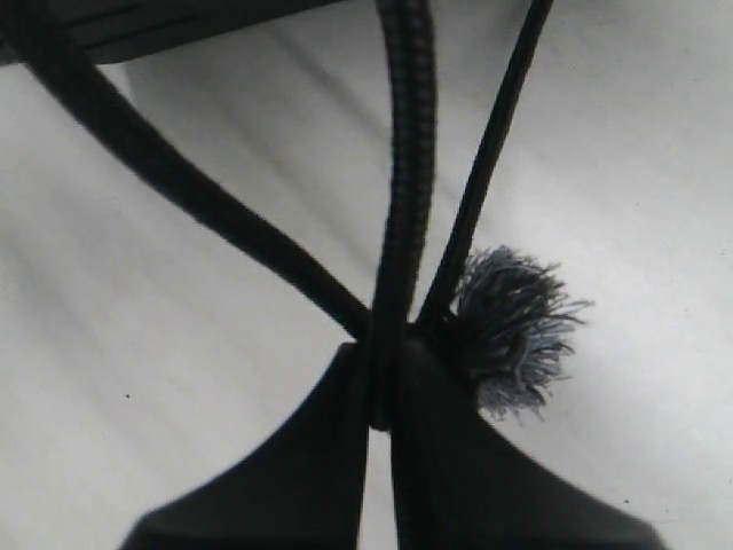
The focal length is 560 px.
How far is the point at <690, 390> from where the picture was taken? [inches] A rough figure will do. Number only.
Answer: 9
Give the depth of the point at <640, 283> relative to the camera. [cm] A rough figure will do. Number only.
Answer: 23
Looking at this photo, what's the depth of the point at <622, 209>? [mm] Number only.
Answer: 230
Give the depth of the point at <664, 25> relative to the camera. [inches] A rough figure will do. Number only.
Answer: 9
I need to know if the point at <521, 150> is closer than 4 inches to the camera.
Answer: No
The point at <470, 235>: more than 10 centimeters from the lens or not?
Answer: Yes
